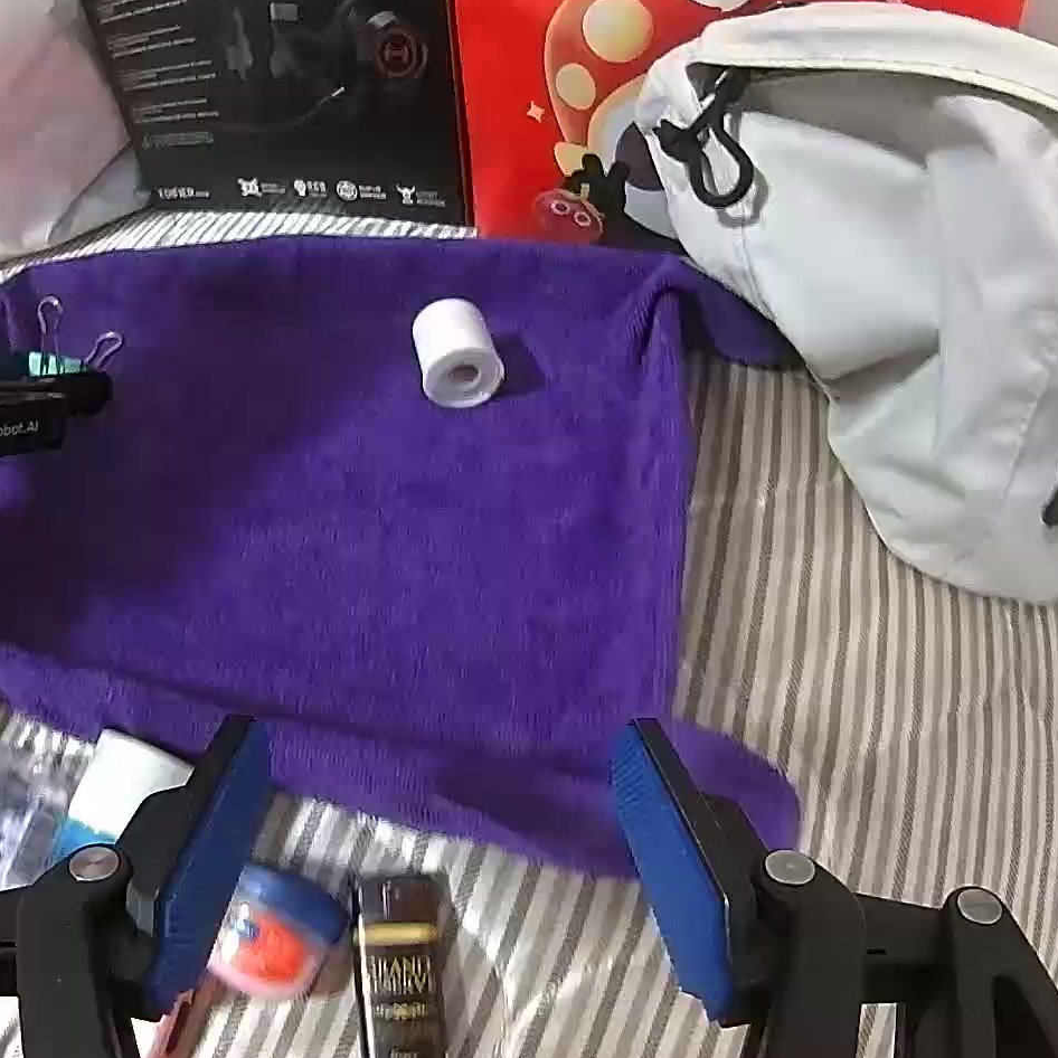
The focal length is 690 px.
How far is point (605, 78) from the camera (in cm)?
21.6
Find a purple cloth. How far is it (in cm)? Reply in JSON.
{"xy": [318, 520], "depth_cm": 23.6}
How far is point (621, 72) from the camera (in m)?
0.211
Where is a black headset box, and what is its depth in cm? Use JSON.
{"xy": [273, 17], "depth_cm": 24.5}
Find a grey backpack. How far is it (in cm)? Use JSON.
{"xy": [989, 296], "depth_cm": 12.4}
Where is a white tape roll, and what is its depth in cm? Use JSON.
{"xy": [457, 355], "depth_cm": 23.5}
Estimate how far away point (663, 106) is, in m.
0.187
